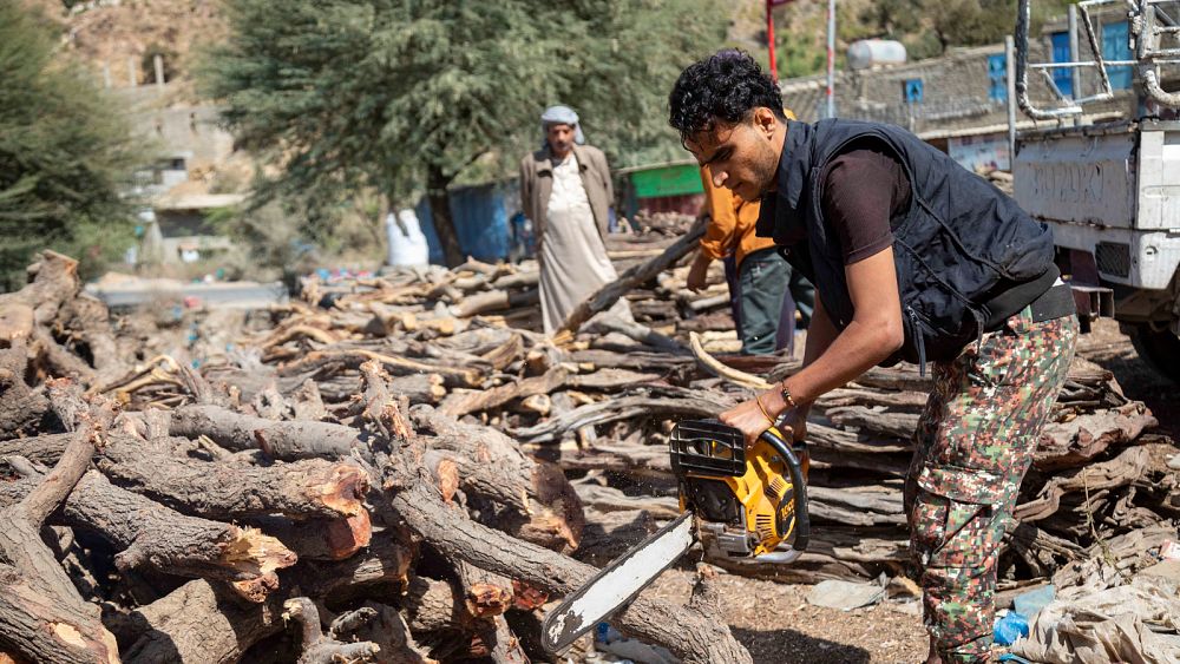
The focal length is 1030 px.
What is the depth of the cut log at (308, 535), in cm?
342.2
